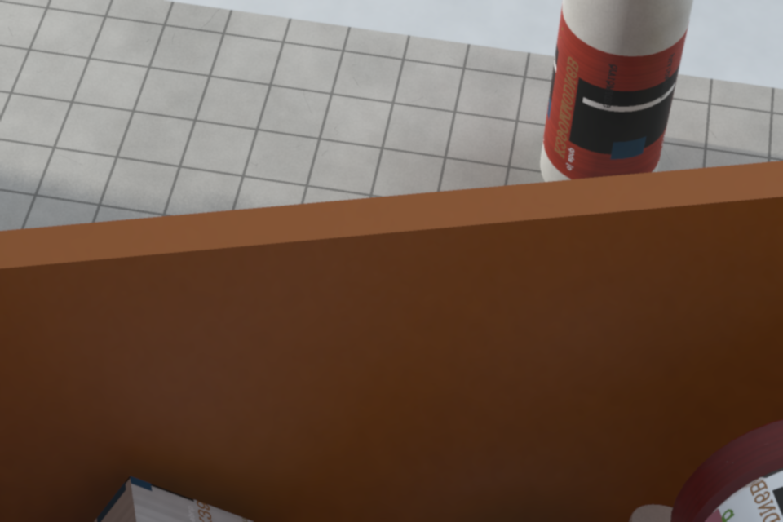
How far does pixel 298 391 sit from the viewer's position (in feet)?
1.772

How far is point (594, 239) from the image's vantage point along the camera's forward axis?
50.5 centimetres

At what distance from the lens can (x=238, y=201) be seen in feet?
2.577

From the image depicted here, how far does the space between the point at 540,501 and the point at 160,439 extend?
5.29 inches

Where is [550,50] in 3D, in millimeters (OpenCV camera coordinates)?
(175, -232, 2033)

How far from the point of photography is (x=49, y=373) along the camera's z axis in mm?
516

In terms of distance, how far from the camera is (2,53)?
836mm

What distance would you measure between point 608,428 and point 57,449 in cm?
17.0

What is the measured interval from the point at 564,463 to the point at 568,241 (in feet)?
0.373

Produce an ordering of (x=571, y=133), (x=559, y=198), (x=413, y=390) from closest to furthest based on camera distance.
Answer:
(x=559, y=198), (x=413, y=390), (x=571, y=133)

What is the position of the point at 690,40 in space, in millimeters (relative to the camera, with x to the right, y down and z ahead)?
(331, -244, 2050)

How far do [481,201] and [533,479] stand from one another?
13.4cm

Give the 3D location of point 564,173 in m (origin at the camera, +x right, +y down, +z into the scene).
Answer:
(0.073, -0.037, 0.780)

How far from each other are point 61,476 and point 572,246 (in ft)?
0.562

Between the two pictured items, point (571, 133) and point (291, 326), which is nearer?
point (291, 326)

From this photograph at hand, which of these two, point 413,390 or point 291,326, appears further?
point 413,390

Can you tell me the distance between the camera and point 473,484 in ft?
1.949

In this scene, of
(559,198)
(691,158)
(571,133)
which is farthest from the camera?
(691,158)

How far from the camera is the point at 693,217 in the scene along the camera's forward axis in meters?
0.503

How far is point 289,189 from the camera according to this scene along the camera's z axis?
0.790 metres

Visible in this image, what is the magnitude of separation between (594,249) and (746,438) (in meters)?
0.069

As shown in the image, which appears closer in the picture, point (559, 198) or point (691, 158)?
point (559, 198)

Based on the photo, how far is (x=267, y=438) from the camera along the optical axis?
1.826 feet
